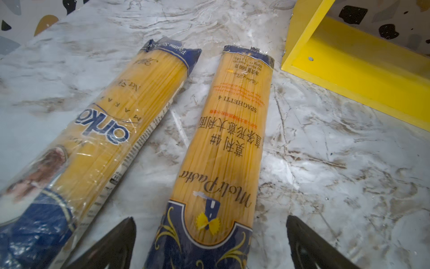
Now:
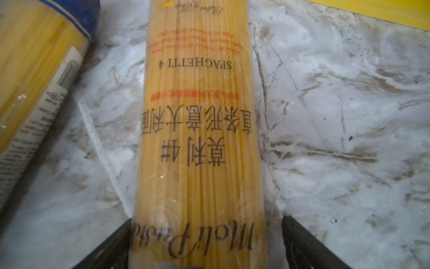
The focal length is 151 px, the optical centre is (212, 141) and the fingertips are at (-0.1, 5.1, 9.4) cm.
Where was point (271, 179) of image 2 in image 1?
[290, 171]
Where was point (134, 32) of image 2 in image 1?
[205, 77]
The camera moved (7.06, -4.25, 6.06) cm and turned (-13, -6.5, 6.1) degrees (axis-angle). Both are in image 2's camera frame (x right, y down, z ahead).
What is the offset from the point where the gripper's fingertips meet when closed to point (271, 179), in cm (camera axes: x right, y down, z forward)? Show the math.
In image 1: (290, 171)
Lens distortion: small
With the camera's turn undone = (290, 171) rotated by (13, 6.5, -6.1) degrees = (313, 127)
Shift in y = 127 − 179 = -52 px
Pixels from centre = 127 − 141 = -14 px
Depth = (focal length × move down − pixels from centre × move ahead) / shift = (151 × (-4.25) − (-14) × 6.06) / (-52) = (-641.75 − (-84.84)) / (-52) = -556.91 / (-52) = 10.7 cm
Right of the camera ≈ 4.2 cm
Down from the camera ≈ 2.5 cm
Offset = (right, down, depth) − fingertips = (4.2, 2.5, 10.7) − (-0.1, 5.1, 9.4) = (4.3, -2.6, 1.3) cm
If I closed now, would that point be between the fingertips? no
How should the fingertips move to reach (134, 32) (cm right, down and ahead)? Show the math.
In image 1: (205, 77)
Lens distortion: small
With the camera's turn undone = (205, 77) rotated by (13, 6.5, -6.1) degrees = (213, 32)
Shift in x = 213 − 134 = 79 px
Pixels from centre = 213 − 212 = 1 px
Depth = (focal length × move right − pixels from centre × move ahead) / shift = (151 × 7.06 − 1 × 6.06) / 79 = (1066.06 − 6.06) / 79 = 1060 / 79 = 13.4 cm
Right of the camera ≈ -6.9 cm
Down from the camera ≈ -9.1 cm
Offset = (right, down, depth) − fingertips = (-6.9, -9.1, 13.4) − (-0.1, 5.1, 9.4) = (-6.8, -14.2, 4.0) cm
If I closed now, would that point be between the fingertips? no
